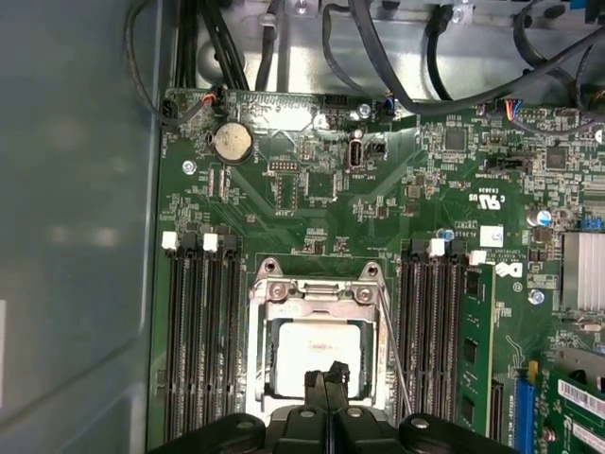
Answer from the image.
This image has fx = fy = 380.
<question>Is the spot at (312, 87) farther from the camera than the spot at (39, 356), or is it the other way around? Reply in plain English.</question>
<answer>Between the spot at (312, 87) and the spot at (39, 356), the one lying at greater depth is the spot at (312, 87).</answer>
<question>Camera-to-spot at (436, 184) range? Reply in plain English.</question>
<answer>The photo places the spot at (436, 184) at a depth of 20.9 cm.</answer>
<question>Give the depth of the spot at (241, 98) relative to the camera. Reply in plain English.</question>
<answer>In this image, the depth of the spot at (241, 98) is roughly 20.8 cm.</answer>
